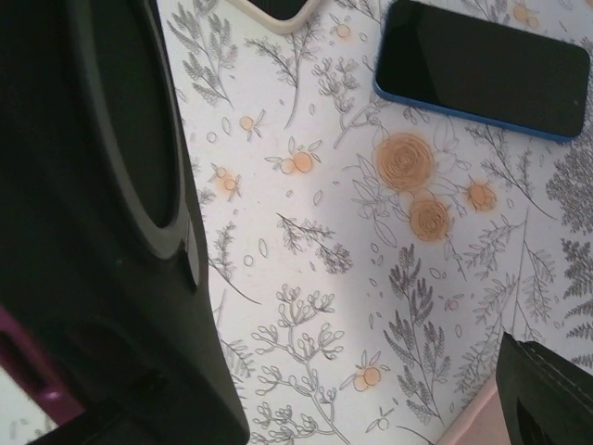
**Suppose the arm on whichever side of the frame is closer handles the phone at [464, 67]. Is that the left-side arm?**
no

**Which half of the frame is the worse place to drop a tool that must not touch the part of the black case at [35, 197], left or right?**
left

